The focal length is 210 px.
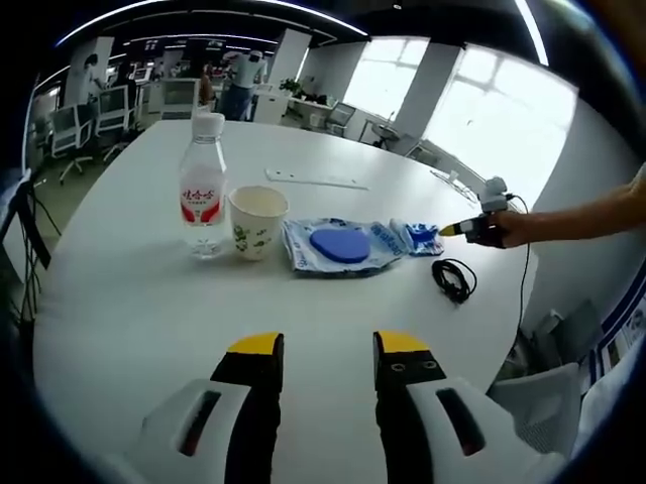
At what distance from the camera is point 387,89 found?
9.867 ft

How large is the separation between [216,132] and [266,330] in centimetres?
20.5

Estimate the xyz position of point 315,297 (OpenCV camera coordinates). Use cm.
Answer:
(-1.7, 7.1, 26.0)

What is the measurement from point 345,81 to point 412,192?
464.7 cm

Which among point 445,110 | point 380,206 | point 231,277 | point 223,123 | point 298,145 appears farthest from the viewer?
point 445,110

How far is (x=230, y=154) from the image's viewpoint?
49.9cm

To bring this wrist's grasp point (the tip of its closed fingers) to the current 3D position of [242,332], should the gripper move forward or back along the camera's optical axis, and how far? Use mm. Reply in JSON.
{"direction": "forward", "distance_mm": 70}

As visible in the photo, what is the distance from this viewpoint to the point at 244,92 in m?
1.989

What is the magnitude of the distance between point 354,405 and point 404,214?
19.22 inches

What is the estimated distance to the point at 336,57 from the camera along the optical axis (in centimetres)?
400.3

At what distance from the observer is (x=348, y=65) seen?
3.701 metres

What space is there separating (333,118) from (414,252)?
2958 millimetres

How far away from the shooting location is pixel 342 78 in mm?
3927

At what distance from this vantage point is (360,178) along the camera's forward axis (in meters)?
0.648

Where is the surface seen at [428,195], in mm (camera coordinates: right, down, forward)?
(419, -192, 816)

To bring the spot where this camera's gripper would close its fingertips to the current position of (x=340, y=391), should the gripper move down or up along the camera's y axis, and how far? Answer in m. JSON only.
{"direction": "down", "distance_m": 0.102}

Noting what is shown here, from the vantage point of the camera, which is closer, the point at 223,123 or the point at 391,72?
the point at 223,123

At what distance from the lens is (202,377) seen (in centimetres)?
14.1

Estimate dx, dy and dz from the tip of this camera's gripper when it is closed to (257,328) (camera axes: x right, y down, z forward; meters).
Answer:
(-0.072, 0.042, 0.079)

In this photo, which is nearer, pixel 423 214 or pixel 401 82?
pixel 423 214

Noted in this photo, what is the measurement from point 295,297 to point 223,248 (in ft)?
0.393

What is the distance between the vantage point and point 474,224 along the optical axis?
36.8 centimetres

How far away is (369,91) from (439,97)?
1.707 m

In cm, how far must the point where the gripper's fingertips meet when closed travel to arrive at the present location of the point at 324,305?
13.6

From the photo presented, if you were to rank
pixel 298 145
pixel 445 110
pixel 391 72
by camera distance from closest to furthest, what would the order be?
pixel 298 145, pixel 445 110, pixel 391 72

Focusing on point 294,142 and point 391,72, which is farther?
point 391,72

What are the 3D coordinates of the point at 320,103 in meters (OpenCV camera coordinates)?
(-0.144, -2.354, 3.115)
